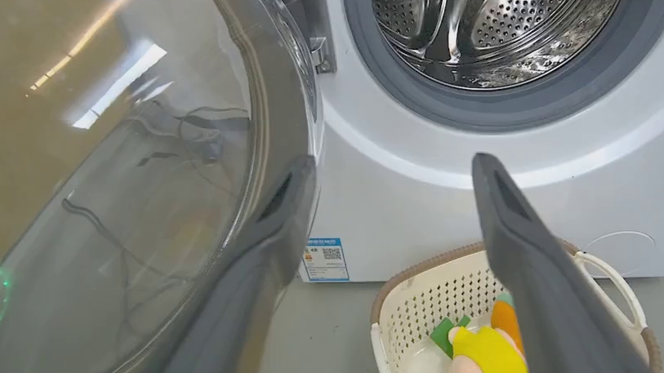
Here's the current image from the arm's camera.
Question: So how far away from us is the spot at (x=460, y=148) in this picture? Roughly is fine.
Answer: Looks like 492 mm.

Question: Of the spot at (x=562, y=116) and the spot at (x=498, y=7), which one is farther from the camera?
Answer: The spot at (x=498, y=7) is more distant.

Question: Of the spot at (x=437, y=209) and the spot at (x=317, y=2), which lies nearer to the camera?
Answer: Looks like the spot at (x=317, y=2).

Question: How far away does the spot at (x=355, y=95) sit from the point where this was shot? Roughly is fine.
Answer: It's 470 mm away.

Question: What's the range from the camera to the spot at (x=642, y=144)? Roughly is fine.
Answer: Approximately 420 mm.

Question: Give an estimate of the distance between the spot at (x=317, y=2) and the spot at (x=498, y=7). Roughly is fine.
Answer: Approximately 469 mm.

